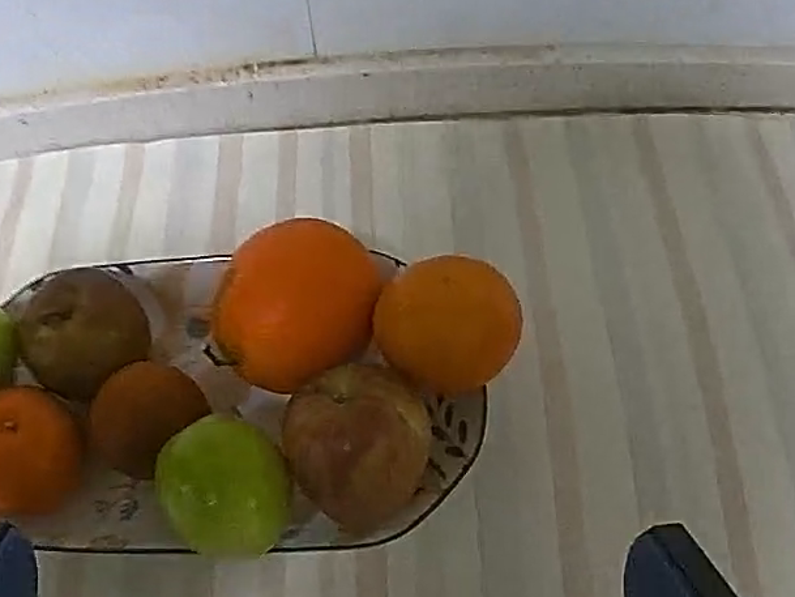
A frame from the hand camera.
deeper object, the striped mat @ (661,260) vs the smaller orange:
The striped mat.
the desk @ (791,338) distance from lens:
16 inches.
